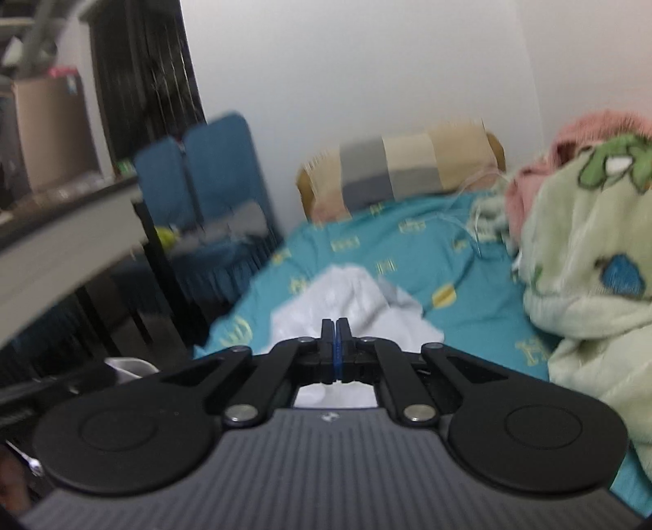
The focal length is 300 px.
How far off is the point at (379, 259) from whoever took this picture (mm)? Format: JSON
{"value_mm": 671}

In this picture, how far from the camera is the point at (138, 289) (mm)? Format: JSON
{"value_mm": 1168}

Compare the point at (529, 276) with the point at (239, 244): which one is closer to the camera? Format: JSON
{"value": "point at (529, 276)"}

For this image, determine the depth of the point at (82, 194). Answer in mm. Format: JSON
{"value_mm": 555}

